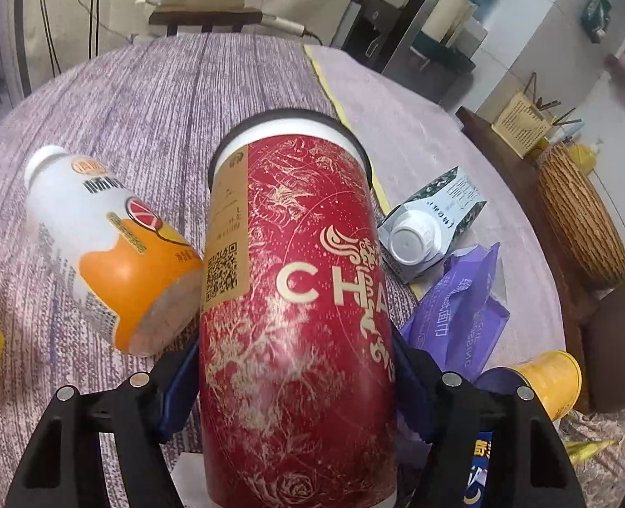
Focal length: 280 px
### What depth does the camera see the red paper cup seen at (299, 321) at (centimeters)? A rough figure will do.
The camera is 8 cm from the red paper cup seen at (299, 321).

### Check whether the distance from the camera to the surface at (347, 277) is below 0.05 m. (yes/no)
no

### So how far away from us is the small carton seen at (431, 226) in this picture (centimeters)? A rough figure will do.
Estimated at 18 cm.

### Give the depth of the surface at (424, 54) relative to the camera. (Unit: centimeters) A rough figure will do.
It's roughly 57 cm from the lens.

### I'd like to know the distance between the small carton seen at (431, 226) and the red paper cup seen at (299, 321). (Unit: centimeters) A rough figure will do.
Looks like 13 cm.

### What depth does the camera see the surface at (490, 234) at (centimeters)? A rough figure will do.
It's 29 cm away.

